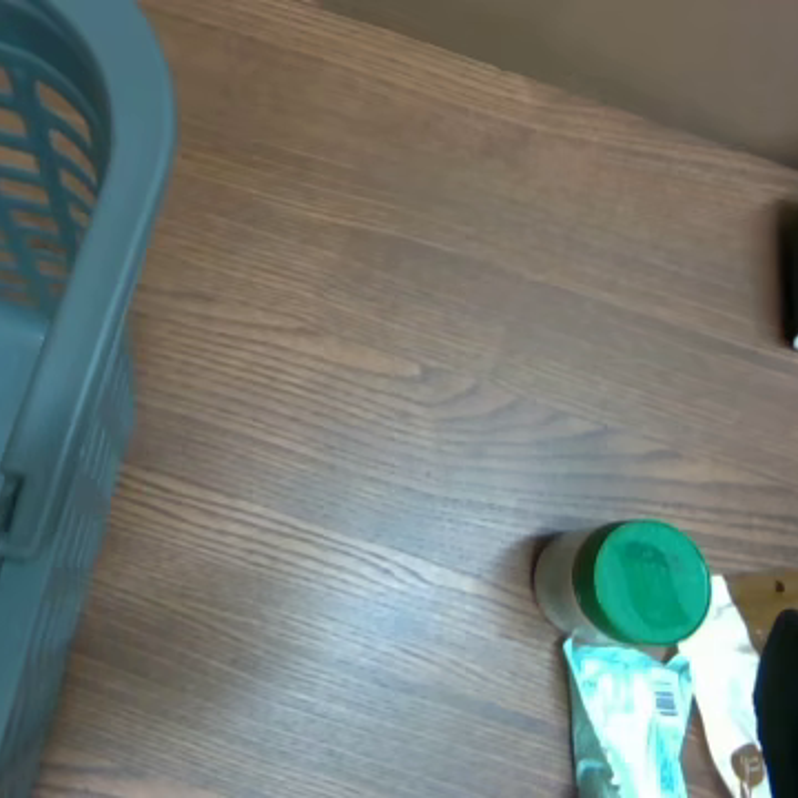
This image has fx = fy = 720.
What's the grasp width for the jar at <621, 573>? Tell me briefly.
It measures about 6.1 centimetres.
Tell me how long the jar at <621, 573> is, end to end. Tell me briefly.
I'd say 9.7 centimetres.
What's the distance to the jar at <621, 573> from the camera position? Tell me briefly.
Roughly 37.6 centimetres.
